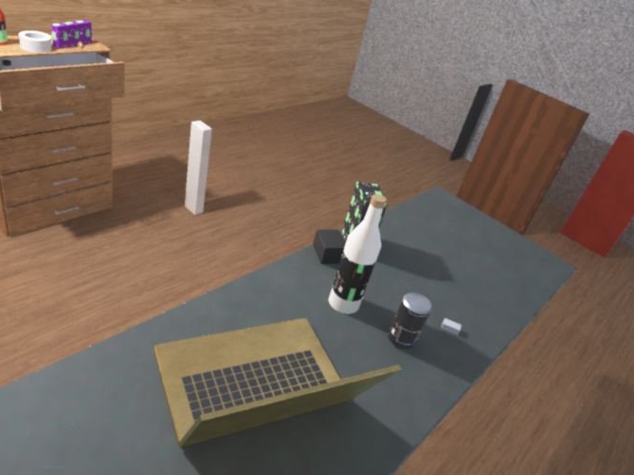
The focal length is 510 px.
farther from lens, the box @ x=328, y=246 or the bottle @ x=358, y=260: The box
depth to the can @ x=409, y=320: 42.7in
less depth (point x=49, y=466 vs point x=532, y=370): Point x=49, y=466
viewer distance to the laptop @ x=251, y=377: 38.4in
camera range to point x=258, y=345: 41.1in
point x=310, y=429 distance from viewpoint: 36.5in
